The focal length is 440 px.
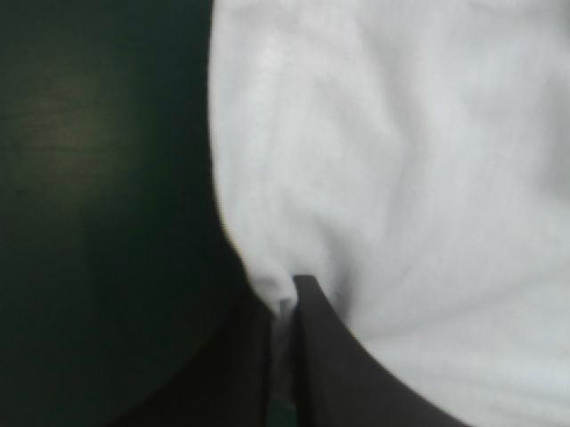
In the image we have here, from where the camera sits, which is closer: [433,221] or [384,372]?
[384,372]

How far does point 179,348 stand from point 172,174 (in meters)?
0.048

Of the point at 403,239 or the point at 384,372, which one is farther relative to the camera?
the point at 403,239

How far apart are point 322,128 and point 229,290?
0.047 m

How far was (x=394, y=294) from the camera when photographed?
0.116 metres

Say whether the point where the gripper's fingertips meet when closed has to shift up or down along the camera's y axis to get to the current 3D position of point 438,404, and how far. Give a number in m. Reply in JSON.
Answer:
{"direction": "down", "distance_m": 0.030}

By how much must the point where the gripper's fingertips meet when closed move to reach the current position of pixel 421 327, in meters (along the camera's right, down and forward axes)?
(0.037, 0.006, 0.001)

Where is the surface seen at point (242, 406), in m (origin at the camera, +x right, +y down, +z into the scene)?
(-0.005, 0.030, 0.063)

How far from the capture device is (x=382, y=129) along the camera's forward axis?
107 mm

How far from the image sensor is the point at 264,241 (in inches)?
4.26

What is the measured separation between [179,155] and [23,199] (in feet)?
0.125

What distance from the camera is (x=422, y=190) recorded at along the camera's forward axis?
4.41 inches

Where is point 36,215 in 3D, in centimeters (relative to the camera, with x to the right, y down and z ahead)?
(-5.8, 0.6, 10.5)

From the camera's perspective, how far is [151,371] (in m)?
0.120

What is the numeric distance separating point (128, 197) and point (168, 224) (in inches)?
0.44

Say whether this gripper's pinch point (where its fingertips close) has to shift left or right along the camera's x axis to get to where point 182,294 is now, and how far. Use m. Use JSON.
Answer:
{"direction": "left", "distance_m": 0.027}

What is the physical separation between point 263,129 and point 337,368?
0.181 ft

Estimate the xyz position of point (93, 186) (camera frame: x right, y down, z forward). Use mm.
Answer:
(-43, -1, 102)

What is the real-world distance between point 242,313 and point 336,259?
3.0 cm

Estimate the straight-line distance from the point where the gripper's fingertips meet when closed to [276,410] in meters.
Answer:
0.031

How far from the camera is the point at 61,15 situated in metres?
0.090

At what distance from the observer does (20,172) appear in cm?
10.1

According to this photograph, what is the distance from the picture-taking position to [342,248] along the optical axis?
111 millimetres

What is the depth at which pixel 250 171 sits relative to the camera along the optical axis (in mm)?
106
